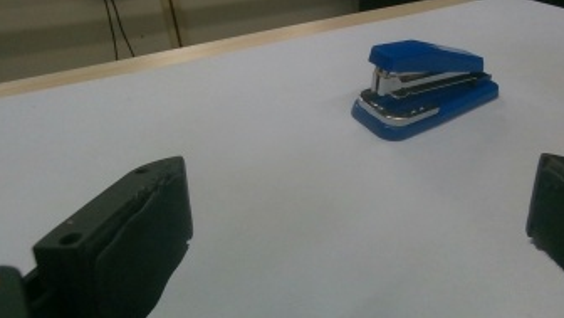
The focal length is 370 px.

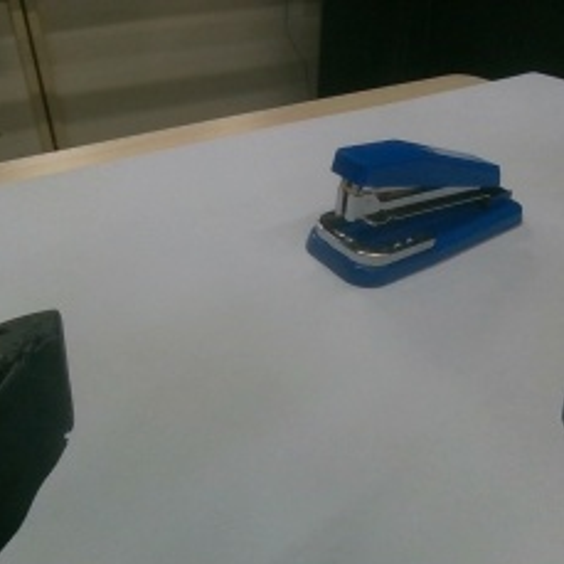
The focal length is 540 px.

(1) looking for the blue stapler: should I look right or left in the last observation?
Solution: right
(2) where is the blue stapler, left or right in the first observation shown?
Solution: right
